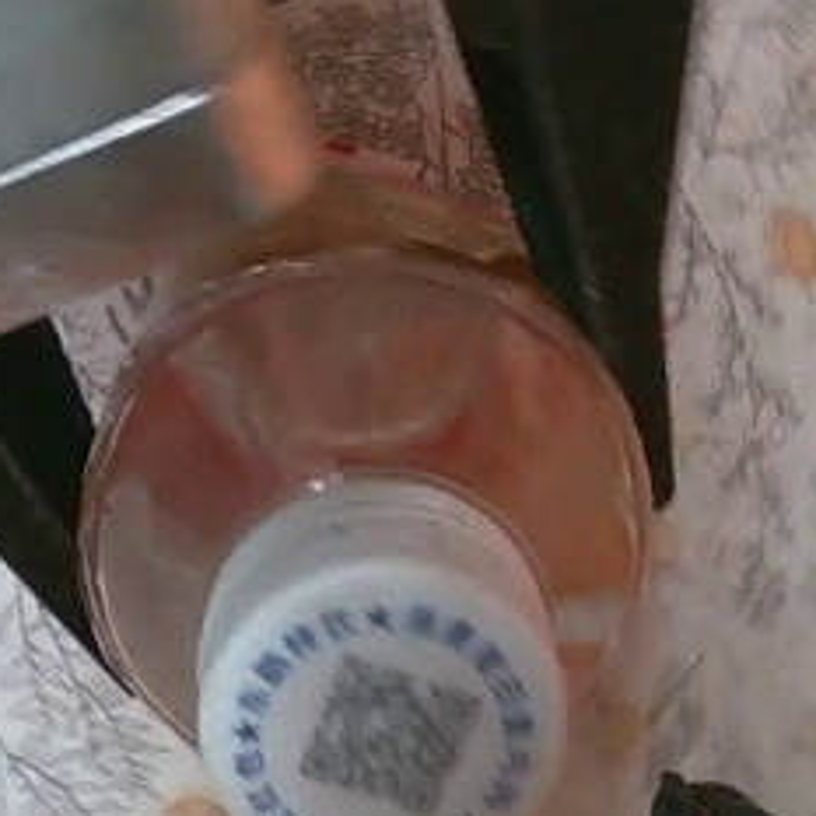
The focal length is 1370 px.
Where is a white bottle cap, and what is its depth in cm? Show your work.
Position in the image: (379, 702)
Endpoints: (201, 682), (562, 682)
Apparent span = 562 - 201 = 361 px
True span: about 3.0 cm
Depth = focal length * true span / apparent span = 1370 * 3.0 / 361 = 11.4 cm
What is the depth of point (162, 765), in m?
0.29
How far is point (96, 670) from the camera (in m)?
0.29
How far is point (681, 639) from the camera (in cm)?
33.9
